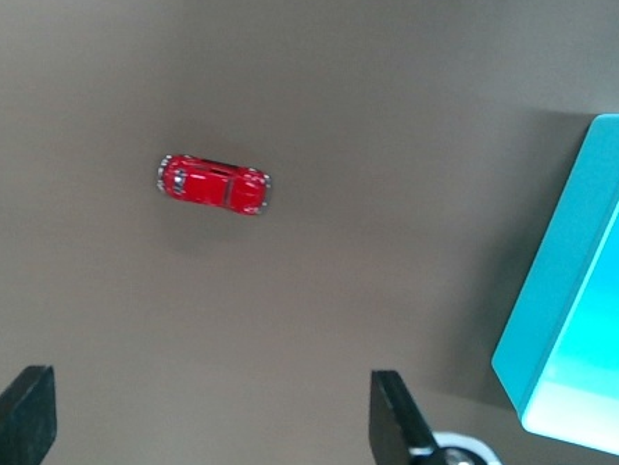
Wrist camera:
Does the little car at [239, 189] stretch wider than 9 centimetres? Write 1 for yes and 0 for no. 0
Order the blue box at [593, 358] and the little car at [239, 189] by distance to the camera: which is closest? little car
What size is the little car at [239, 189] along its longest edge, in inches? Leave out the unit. 4
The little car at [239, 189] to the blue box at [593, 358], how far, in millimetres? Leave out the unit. 454
